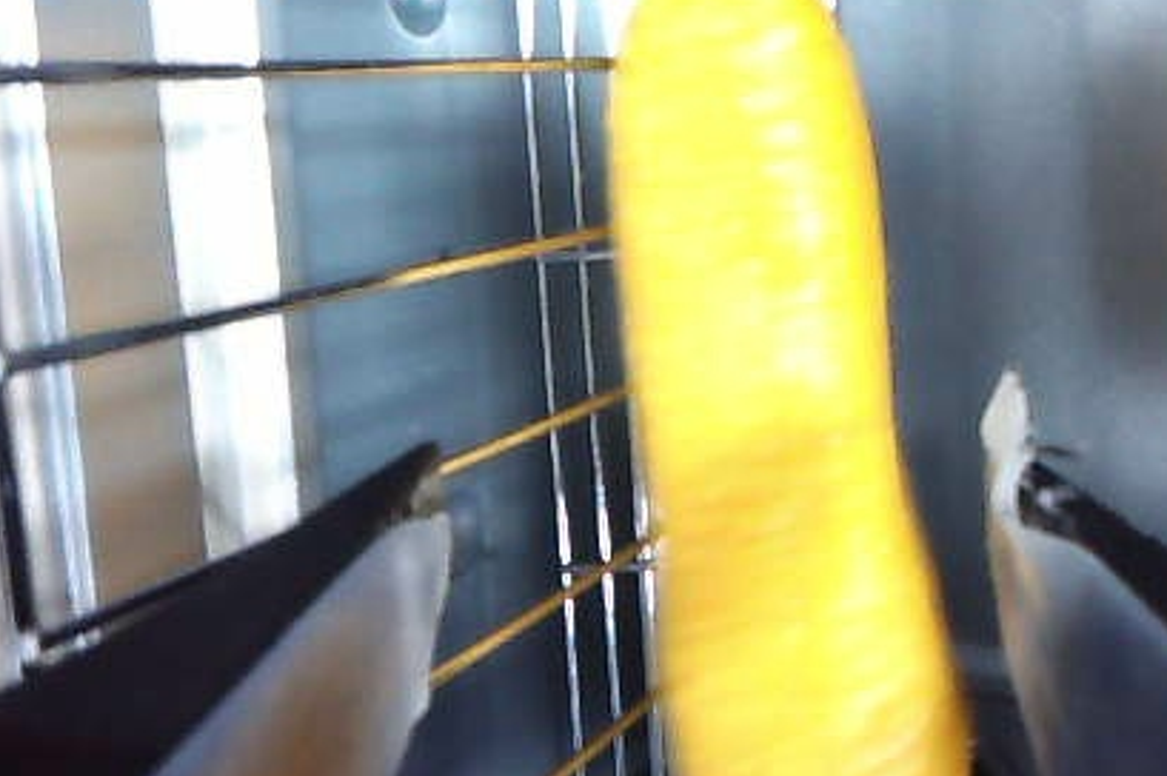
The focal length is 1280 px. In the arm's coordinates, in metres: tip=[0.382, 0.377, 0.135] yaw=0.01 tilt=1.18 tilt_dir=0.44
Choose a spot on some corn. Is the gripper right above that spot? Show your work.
Corn: pixel (777, 460)
Going straight down, the gripper lands at: (726, 478)
Gap right in the picture ≈ -0.003 m
Gap up in the picture ≈ 0.003 m
Picture right, in the arm's axes = (cos(yaw), sin(yaw)) = (cos(0.01), sin(0.01)) = (1.000, 0.010)
Picture up, in the arm's axes = (-sin(yaw), cos(yaw)) = (-0.010, 1.000)
Move = gap right × picture right + gap up × picture up = -0.003 × (1.000, 0.010) + 0.003 × (-0.010, 1.000) = (-0.003, 0.003) m
Goal = tip + move = (0.382, 0.377) + (-0.003, 0.003) = (0.379, 0.380) m
Length of the move = √((-0.003)² + 0.003²) = 0.004 m
Lined up (within 0.02 m)? 0.004 < 0.02, so yes
